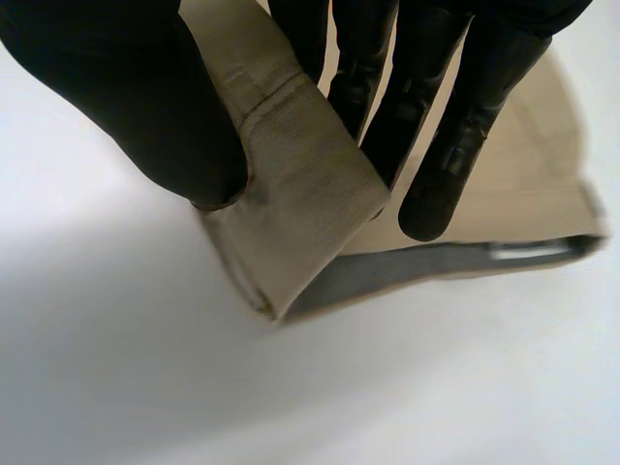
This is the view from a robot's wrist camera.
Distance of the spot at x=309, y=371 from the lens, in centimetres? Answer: 20.5cm
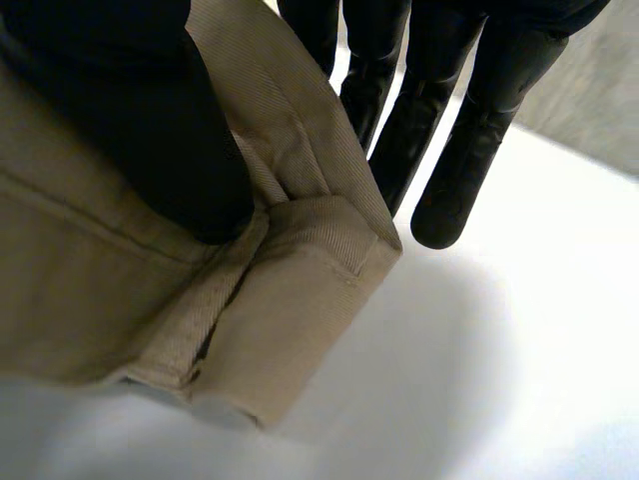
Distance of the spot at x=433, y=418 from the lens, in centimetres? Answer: 17.3cm
